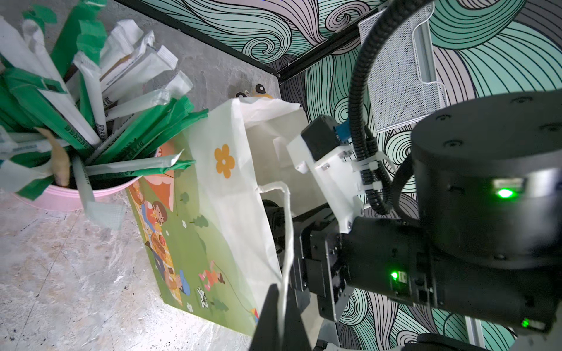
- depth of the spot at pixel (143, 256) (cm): 30.8
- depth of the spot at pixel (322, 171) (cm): 16.6
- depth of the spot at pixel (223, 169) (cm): 15.7
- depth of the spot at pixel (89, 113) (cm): 17.8
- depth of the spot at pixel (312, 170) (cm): 16.6
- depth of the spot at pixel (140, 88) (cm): 17.4
